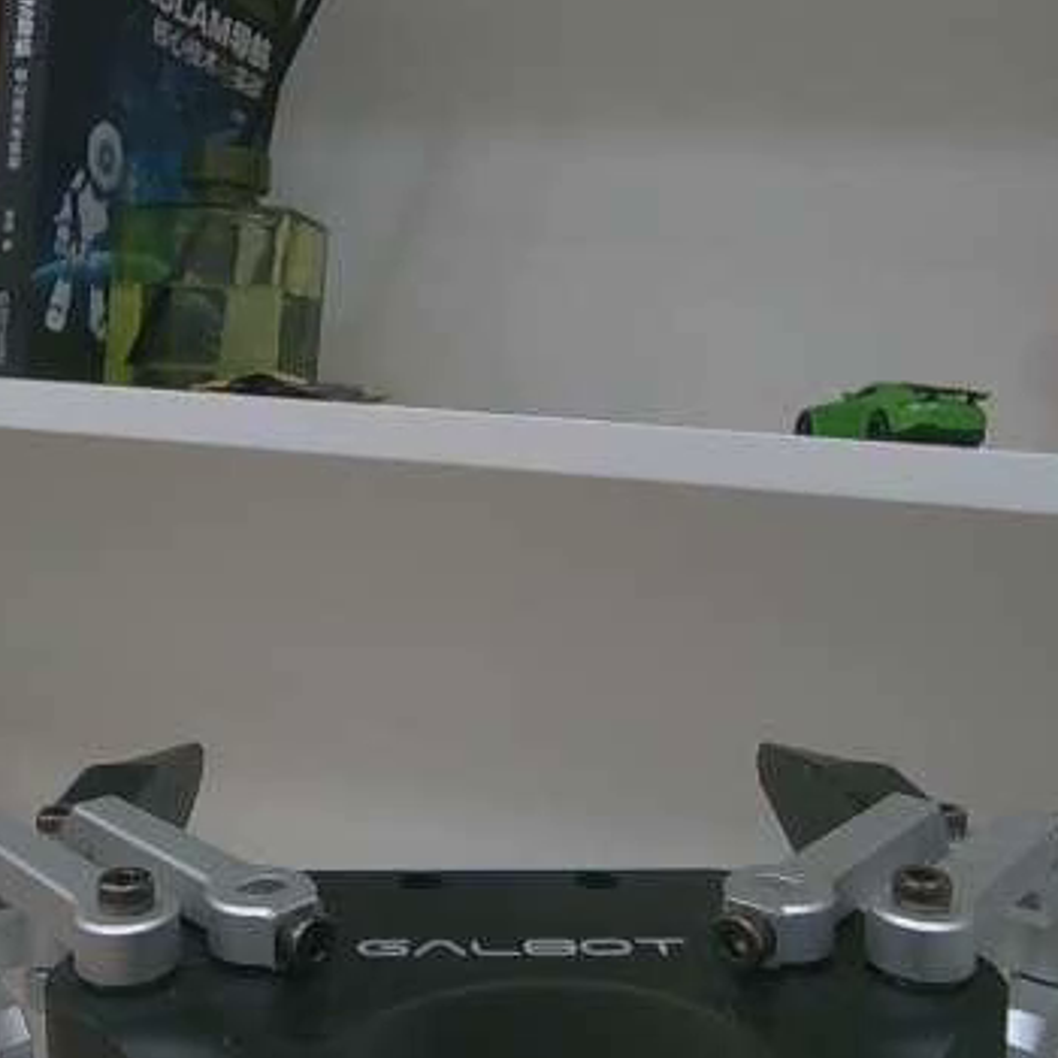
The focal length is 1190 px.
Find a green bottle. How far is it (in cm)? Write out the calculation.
Pixel: (219, 267)
Edges: (113, 266), (324, 266)
Apparent size = 324 - 113 = 211 px
True size: about 9.6 cm
Depth = focal length * true size / apparent size = 1190 * 9.6 / 211 = 54.1 cm
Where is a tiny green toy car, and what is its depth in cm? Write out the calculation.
Pixel: (890, 409)
Edges: (812, 406), (984, 418)
Apparent size = sqrt((984 - 812)^2 + (418 - 406)^2) = 172 px
True size: about 6.3 cm
Depth = focal length * true size / apparent size = 1190 * 6.3 / 172 = 43.6 cm
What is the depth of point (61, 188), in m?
0.496
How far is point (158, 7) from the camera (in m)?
0.547
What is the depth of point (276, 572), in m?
0.651
